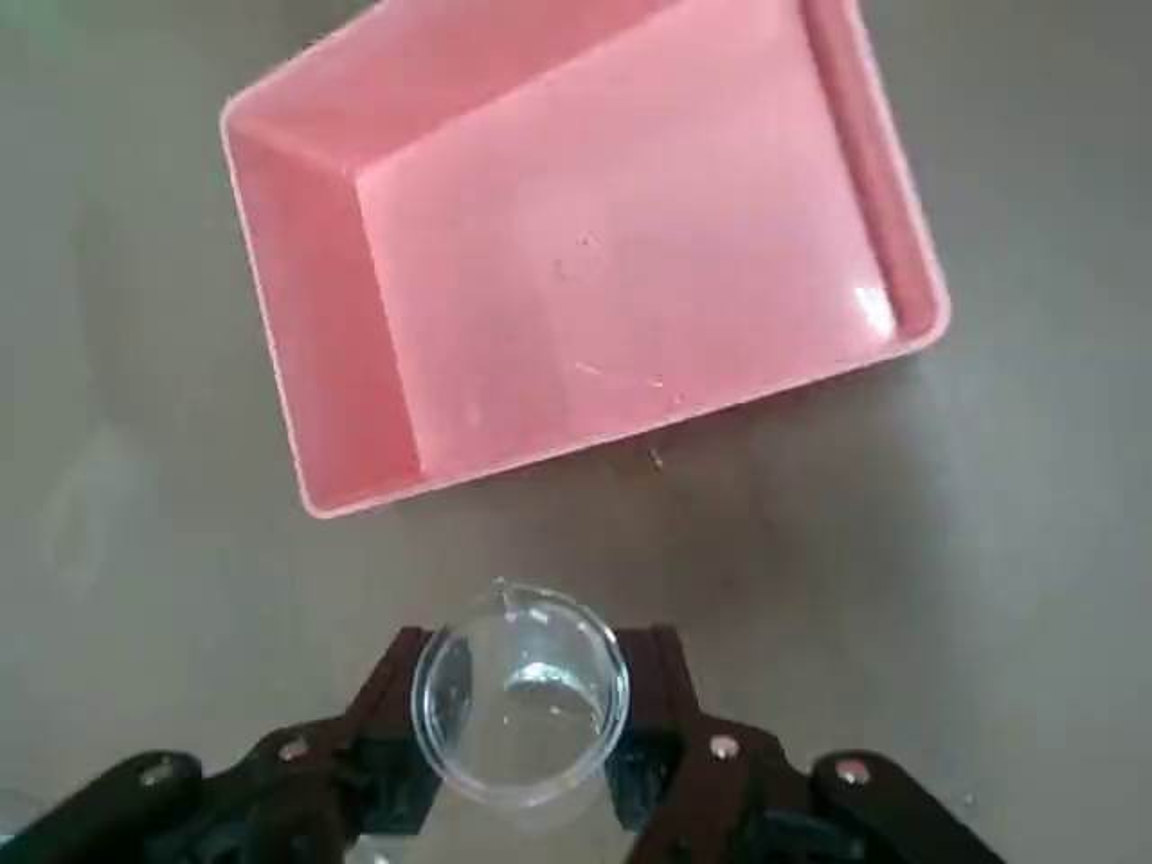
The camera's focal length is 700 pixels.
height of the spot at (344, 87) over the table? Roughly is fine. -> 73 mm
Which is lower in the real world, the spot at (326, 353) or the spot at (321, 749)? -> the spot at (326, 353)
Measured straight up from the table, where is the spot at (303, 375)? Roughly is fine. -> 87 mm
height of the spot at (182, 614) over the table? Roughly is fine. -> 0 mm
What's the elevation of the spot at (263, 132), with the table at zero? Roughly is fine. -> 81 mm
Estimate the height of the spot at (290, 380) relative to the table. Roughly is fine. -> 96 mm
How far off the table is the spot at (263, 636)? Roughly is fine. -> 0 mm
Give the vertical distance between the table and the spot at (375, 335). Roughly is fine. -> 18 mm
